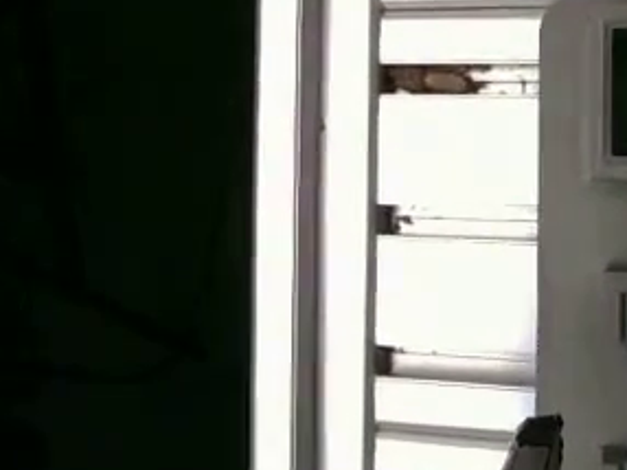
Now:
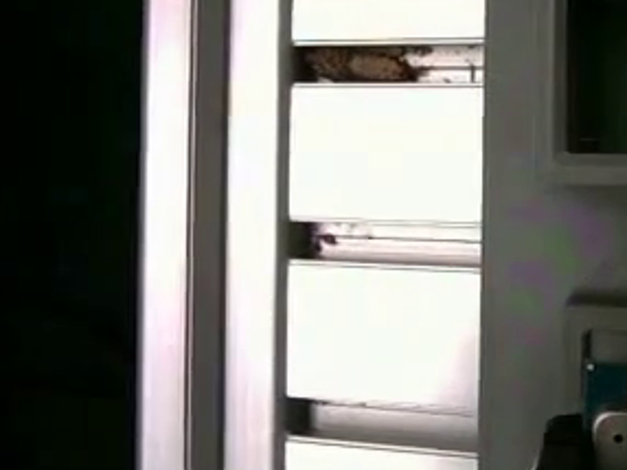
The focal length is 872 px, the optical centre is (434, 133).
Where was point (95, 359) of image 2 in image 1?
[121, 348]
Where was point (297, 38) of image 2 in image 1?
[383, 58]
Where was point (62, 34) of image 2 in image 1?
[89, 37]
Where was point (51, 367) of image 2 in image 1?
[79, 357]
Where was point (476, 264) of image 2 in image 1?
[532, 239]
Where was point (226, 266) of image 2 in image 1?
[324, 243]
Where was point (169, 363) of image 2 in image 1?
[278, 321]
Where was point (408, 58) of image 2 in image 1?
[472, 74]
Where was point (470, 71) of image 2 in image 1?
[521, 84]
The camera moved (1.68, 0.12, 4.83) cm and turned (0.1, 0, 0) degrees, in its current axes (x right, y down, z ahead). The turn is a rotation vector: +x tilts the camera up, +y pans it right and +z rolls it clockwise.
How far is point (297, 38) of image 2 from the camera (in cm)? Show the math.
Match in image 1: (383, 58)
Lens distortion: small
With the camera's turn undone = (383, 58) rotated by (-0.1, 0, 0) degrees = (383, 60)
Parallax in x = 383 − 297 = 86 px
Pixels from centre = 383 − 434 = -51 px
Depth = (focal length × move right − pixels from centre × move ahead) / parallax = (872 × 1.68 − (-51) × 4.83) / 86 = (1464.96 − (-246.33)) / 86 = 1711.29 / 86 = 19.9 cm
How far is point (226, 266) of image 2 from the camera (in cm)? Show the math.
Match in image 1: (324, 243)
Lens distortion: small
With the camera's turn undone = (324, 243) rotated by (-0.1, 0, 0) degrees = (324, 245)
Parallax in x = 324 − 226 = 98 px
Pixels from centre = 324 − 434 = -110 px
Depth = (focal length × move right − pixels from centre × move ahead) / parallax = (872 × 1.68 − (-110) × 4.83) / 98 = (1464.96 − (-531.3)) / 98 = 1996.26 / 98 = 20.4 cm
